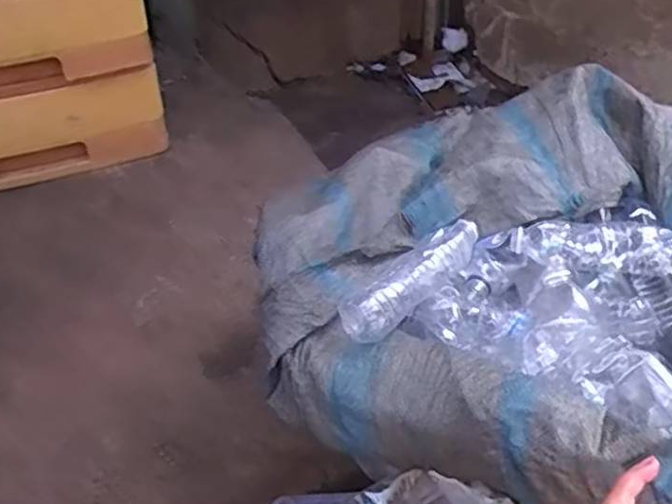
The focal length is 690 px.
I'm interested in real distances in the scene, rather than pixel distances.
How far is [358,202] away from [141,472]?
48.6 centimetres

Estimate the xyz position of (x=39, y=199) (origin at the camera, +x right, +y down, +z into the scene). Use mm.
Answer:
(-541, -97, 1282)

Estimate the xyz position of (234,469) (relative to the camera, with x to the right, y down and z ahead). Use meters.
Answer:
(-0.140, 0.301, 0.967)

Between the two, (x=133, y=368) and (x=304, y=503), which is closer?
(x=304, y=503)

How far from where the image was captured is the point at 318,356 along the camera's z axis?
0.702 metres

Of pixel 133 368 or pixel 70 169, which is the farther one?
pixel 70 169

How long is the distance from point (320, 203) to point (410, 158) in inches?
7.34

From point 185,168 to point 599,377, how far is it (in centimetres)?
95.3

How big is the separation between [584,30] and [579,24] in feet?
0.102

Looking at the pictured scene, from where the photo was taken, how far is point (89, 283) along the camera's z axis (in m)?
1.174

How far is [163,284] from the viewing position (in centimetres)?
119.3

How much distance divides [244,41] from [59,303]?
110.8 centimetres

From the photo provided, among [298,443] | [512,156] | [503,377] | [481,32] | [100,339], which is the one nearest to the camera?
[503,377]

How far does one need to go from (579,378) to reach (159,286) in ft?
2.434

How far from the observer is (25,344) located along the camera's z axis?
110.3 cm

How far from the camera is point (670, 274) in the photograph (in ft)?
2.518

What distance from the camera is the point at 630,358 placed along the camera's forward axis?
681mm

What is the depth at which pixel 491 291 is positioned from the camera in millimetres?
795

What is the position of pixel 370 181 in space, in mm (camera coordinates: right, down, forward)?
(43, -89, 874)

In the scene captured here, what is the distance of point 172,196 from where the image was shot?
133.7cm

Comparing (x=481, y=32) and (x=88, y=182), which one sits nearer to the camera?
(x=88, y=182)

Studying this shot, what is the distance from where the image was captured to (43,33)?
3.609 ft

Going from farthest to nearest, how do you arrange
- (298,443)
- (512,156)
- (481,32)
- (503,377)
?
(481,32) > (298,443) > (512,156) > (503,377)
